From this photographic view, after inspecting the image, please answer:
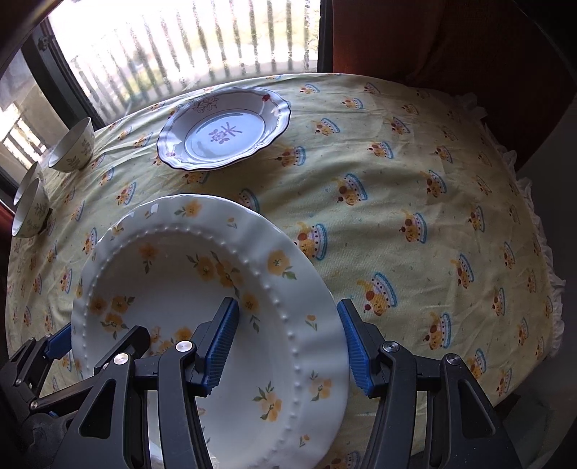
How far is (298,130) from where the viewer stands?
0.888 feet

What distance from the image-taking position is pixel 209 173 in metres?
0.25

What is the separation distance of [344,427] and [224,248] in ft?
0.61

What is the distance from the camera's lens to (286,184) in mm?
232

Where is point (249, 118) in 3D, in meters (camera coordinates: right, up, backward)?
(-0.052, 0.183, -0.274)

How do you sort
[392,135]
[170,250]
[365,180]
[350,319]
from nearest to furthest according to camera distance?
[350,319] → [170,250] → [365,180] → [392,135]

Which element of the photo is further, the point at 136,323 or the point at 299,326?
the point at 136,323

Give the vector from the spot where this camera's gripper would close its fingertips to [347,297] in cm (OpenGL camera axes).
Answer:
(5.4, -0.8, -6.5)

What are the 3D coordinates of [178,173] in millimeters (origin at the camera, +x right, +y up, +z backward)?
(-139, 95, -252)

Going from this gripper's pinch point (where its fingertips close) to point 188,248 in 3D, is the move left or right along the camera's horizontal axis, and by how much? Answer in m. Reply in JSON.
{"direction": "left", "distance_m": 0.057}

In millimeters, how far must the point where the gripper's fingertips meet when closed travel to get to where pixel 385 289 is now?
112

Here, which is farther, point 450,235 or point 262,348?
point 450,235

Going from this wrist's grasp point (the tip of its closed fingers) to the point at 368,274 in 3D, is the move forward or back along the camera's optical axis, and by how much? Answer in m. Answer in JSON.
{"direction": "forward", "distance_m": 0.071}

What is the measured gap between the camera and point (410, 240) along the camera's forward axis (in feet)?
0.69

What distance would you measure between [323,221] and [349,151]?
0.11m

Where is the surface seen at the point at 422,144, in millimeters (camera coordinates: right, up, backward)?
(203, 155, -260)

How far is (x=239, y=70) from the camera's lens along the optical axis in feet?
4.84

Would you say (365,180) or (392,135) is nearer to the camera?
(365,180)

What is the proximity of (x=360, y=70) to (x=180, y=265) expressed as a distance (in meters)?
0.48

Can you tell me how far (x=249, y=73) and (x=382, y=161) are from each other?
6.504 ft

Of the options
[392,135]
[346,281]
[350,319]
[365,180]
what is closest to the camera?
[350,319]

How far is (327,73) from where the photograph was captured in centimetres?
32.4

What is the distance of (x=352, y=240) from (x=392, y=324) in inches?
3.56

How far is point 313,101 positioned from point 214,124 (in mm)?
159

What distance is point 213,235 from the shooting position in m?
0.11

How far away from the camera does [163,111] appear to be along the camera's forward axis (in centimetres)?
31.2

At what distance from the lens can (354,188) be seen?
23.2cm
